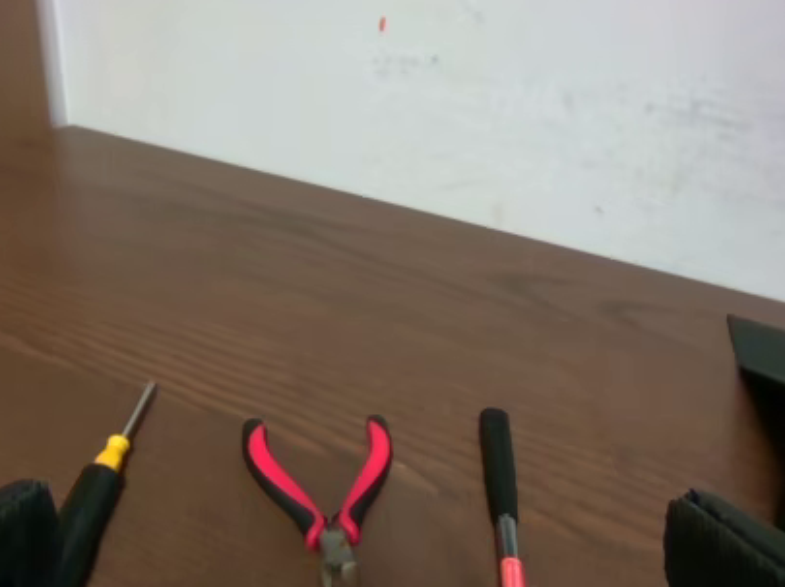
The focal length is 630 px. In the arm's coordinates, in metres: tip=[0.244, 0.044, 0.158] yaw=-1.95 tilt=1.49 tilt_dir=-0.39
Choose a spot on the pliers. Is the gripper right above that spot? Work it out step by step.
Pliers: pixel (336, 549)
Spot straight below the gripper: below the picture
Gap right in the picture ≈ 0.009 m
Gap up in the picture ≈ 0.118 m
Picture right, in the arm's axes = (cos(yaw), sin(yaw)) = (cos(-1.95), sin(-1.95)) = (-0.370, -0.929)
Picture up, in the arm's axes = (-sin(yaw), cos(yaw)) = (0.929, -0.370)
Move = gap right · picture right + gap up · picture up = 0.009 · (-0.370, -0.929) + 0.118 · (0.929, -0.370) = (0.106, -0.052) m
Goal = tip + move = (0.244, 0.044) + (0.106, -0.052) = (0.350, -0.008) m
Distance to move = √(0.106² + (-0.052)²) = 0.118 m
Lined up (within 0.02 m)? 0.118 ≥ 0.02, so no
